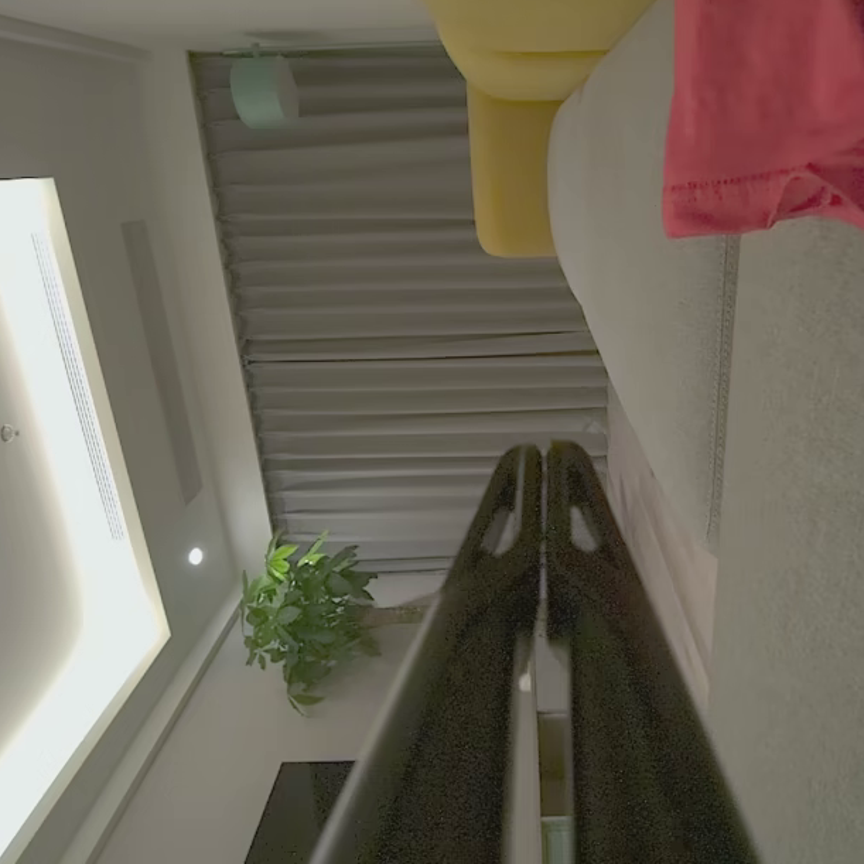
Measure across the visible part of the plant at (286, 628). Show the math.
Real span ≈ 72.1 cm
Endpoints: (247, 660), (359, 570)
Apparent span = sqrt((359 - 247)^2 + (660 - 570)^2) = 144 px
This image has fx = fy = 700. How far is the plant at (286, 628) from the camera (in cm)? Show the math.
Depth = focal length * real span / apparent span = 700 * 72.1 / 144 = 350.5 cm
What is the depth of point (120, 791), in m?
2.860
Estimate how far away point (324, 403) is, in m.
3.964
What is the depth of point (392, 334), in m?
3.833
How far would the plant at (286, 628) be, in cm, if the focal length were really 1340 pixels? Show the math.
Depth = focal length * real span / apparent span = 1340 * 72.1 / 144 = 670.9 cm
